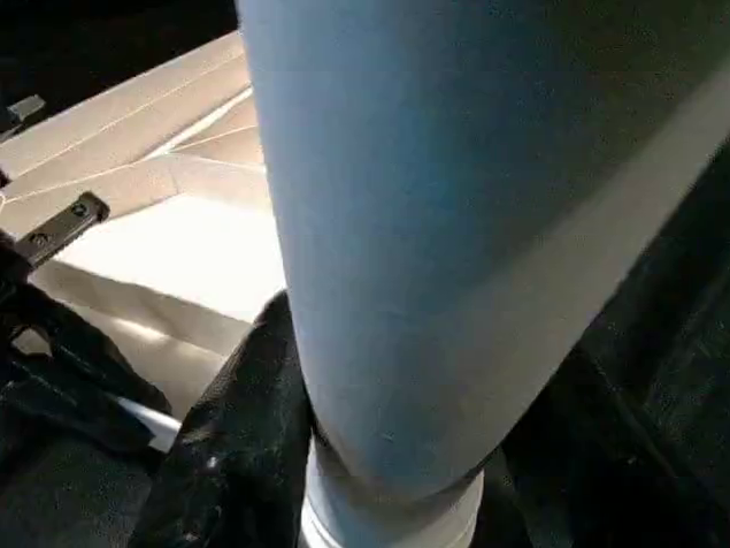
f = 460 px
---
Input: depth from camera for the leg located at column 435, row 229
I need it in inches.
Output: 1.7
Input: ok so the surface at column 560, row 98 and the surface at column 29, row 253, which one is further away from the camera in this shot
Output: surface at column 29, row 253
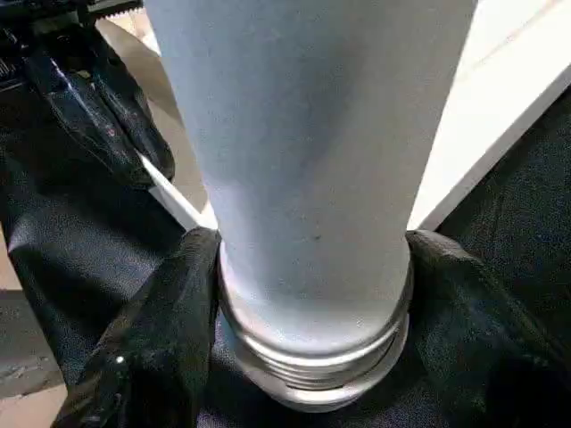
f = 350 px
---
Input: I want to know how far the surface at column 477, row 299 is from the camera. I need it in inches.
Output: 2.7
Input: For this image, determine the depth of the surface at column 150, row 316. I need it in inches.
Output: 2.5
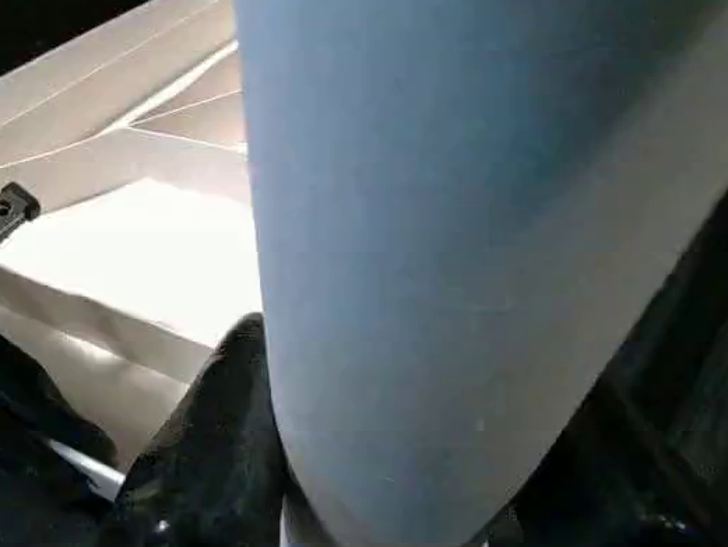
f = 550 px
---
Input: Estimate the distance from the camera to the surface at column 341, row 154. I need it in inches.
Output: 1.8
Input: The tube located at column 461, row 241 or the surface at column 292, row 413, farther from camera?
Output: surface at column 292, row 413
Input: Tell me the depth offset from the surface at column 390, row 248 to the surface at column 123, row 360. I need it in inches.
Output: 9.7
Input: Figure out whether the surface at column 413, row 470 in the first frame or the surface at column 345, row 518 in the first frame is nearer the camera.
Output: surface at column 413, row 470 in the first frame
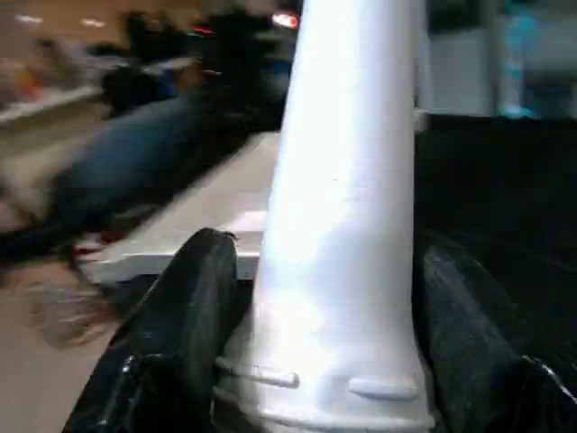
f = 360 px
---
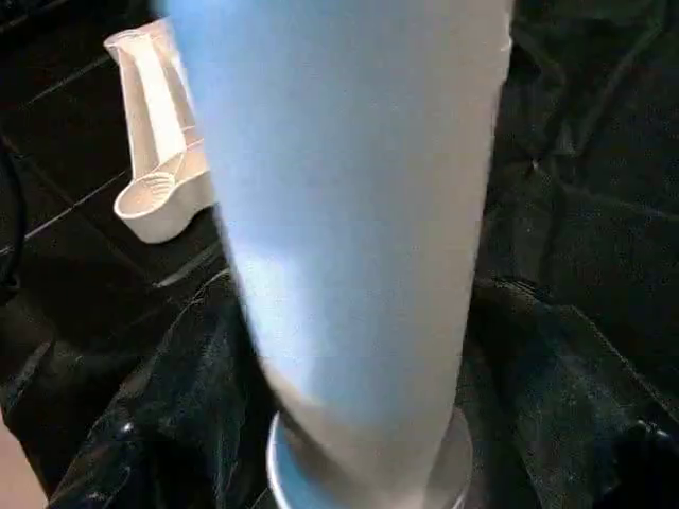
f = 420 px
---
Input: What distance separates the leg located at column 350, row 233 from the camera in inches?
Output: 2.1
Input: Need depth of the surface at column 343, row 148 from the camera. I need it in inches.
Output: 1.8
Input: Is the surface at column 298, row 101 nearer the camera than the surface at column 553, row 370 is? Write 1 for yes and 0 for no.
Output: 1
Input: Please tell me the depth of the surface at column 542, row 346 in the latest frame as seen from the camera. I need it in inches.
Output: 2.7
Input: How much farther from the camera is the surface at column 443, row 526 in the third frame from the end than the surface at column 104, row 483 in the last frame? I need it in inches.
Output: 1.0
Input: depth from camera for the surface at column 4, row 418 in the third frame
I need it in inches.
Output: 8.3
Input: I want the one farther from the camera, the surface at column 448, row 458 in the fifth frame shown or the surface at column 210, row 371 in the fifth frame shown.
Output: surface at column 448, row 458 in the fifth frame shown
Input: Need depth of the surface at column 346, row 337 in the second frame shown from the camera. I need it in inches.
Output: 3.1
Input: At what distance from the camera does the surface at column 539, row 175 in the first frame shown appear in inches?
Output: 1.6
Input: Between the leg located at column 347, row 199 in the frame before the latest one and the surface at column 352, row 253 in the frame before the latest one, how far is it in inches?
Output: 0.5
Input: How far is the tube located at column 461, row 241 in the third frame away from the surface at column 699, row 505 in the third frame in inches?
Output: 1.8
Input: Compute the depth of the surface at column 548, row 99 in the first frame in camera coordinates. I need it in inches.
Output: 1.4
